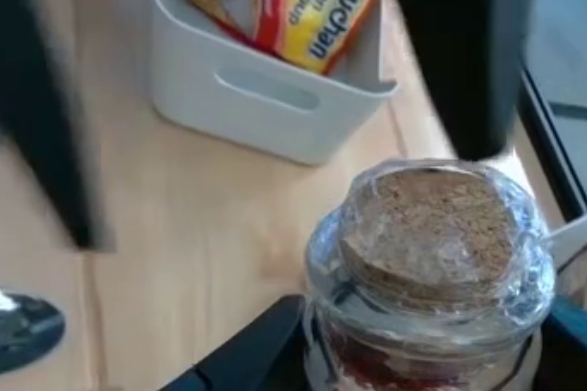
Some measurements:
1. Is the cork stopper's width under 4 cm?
Yep
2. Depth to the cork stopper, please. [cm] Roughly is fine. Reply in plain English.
The camera is 8 cm from the cork stopper.
